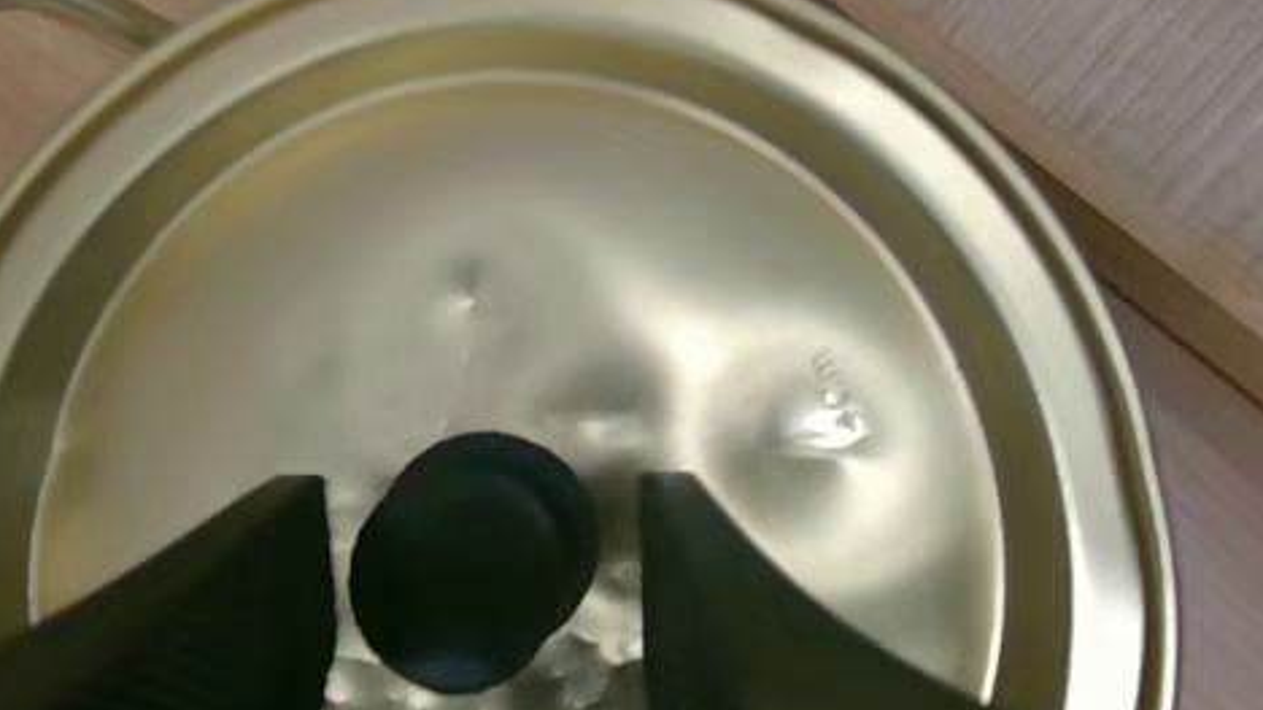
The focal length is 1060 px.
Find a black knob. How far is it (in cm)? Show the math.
Pixel: (476, 562)
Edges: (381, 661), (561, 459)
Apparent span = √((561 - 381)² + (661 - 459)²) = 271 px
True span ≈ 3.0 cm
Depth = focal length · true span / apparent span = 1060 · 3.0 / 271 = 11.7 cm
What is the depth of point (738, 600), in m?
0.084
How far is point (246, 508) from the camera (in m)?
0.110
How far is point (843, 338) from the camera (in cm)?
14.0
